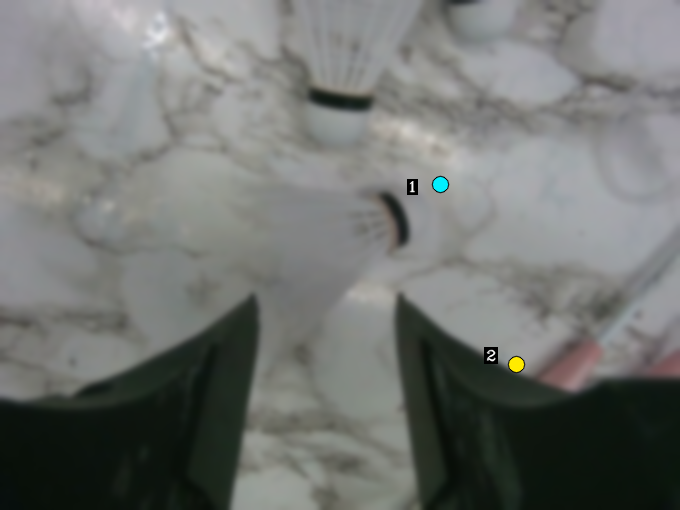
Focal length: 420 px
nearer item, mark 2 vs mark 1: mark 1
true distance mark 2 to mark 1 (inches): 4.7
